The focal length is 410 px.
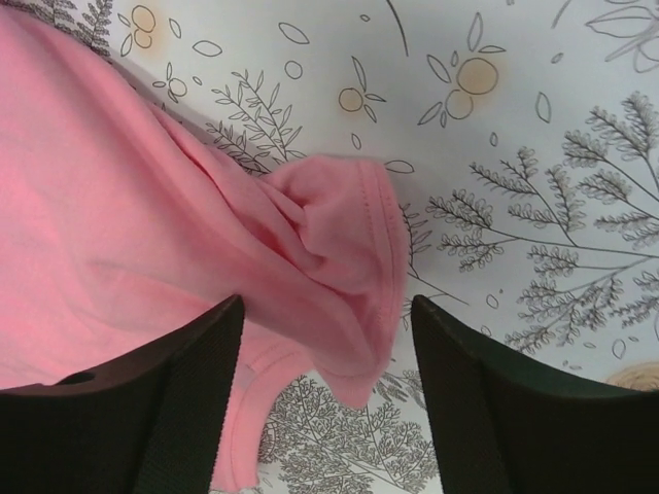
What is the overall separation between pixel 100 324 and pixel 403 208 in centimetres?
15.0

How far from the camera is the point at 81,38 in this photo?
14.8 centimetres

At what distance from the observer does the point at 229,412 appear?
0.21 m

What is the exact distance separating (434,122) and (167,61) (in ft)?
0.32

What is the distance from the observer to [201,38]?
0.462 ft

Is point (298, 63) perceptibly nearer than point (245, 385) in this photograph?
Yes

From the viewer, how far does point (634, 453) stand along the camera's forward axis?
0.146ft

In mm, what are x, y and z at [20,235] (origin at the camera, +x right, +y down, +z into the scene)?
(-141, -7, 182)

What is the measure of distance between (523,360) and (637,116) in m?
0.10

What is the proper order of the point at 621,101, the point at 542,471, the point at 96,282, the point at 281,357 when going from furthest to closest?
the point at 281,357 > the point at 96,282 > the point at 621,101 > the point at 542,471

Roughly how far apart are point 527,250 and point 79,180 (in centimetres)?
16.7

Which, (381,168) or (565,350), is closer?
(381,168)

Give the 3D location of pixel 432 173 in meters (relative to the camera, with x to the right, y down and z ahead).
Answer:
(0.038, -0.029, 0.148)

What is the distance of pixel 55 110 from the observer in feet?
0.44

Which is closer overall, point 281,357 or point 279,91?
point 279,91

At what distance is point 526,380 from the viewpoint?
0.07 meters

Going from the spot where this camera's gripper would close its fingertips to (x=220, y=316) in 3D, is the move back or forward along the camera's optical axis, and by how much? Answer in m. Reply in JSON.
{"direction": "back", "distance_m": 0.030}

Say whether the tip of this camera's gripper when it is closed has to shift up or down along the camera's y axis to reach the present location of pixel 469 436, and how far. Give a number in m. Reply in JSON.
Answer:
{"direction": "down", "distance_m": 0.021}

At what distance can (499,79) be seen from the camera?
0.13 meters

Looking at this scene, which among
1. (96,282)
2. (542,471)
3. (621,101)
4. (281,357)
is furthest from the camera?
(281,357)

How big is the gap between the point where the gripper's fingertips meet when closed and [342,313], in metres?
0.01

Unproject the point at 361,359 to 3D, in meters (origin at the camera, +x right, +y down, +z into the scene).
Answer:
(0.013, 0.044, 0.163)

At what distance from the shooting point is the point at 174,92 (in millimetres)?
151

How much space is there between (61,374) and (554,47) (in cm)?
27.4

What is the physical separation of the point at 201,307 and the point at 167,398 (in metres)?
0.08

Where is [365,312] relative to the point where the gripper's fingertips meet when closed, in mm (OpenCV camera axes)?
(15, 5, 13)

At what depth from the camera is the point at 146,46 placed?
0.14 m
